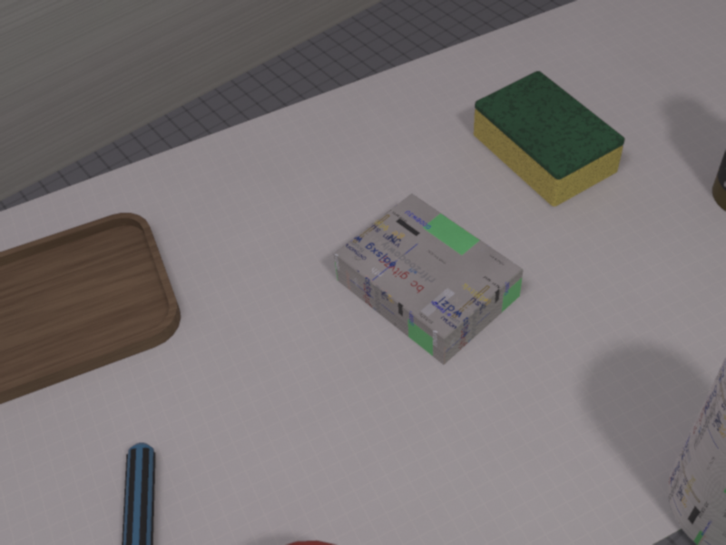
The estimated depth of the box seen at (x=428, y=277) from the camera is 51 centimetres.
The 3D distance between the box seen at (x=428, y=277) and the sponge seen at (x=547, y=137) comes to 14 centimetres.
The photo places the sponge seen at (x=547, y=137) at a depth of 58 centimetres.
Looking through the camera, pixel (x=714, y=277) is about 54 centimetres away.
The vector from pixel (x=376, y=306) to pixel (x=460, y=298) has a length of 6 centimetres.
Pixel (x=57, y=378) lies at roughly 51 centimetres from the camera.
